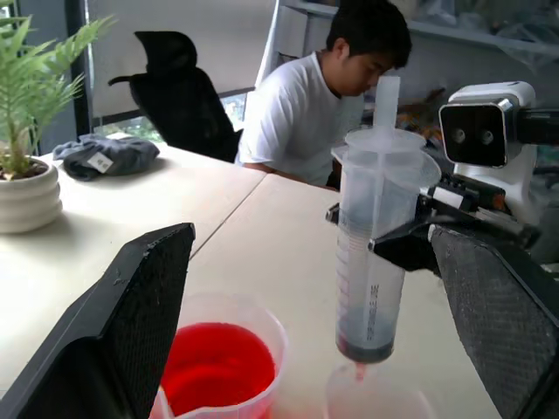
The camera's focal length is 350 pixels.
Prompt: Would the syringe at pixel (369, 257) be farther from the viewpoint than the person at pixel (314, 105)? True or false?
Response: False

